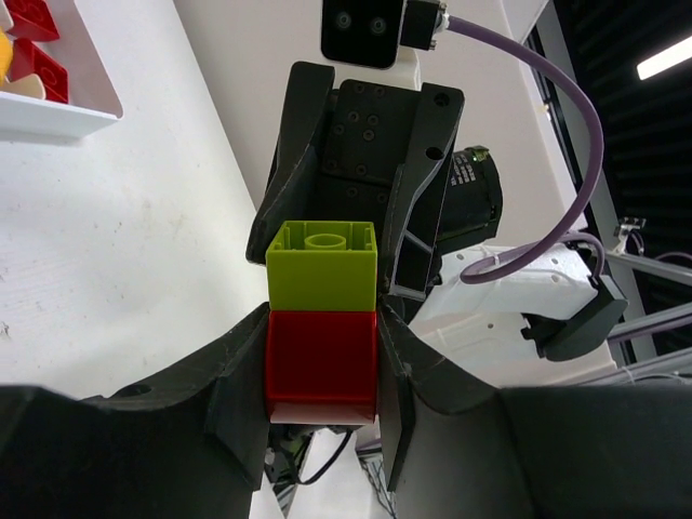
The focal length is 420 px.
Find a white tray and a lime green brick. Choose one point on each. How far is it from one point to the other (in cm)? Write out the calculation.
White tray: at (88, 94), depth ~ 37.6 cm
Lime green brick: at (320, 262), depth ~ 12.1 cm
Difference across the image ~ 27.2 cm
Depth difference = 37.6 - 12.1 = 25.5 cm
Distance = sqrt(difference across the image**2 + depth difference**2) = sqrt(27.2**2 + 25.5**2) = 37.3 cm
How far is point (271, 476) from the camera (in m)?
0.493
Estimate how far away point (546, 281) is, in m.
0.385
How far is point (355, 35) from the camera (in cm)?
22.2
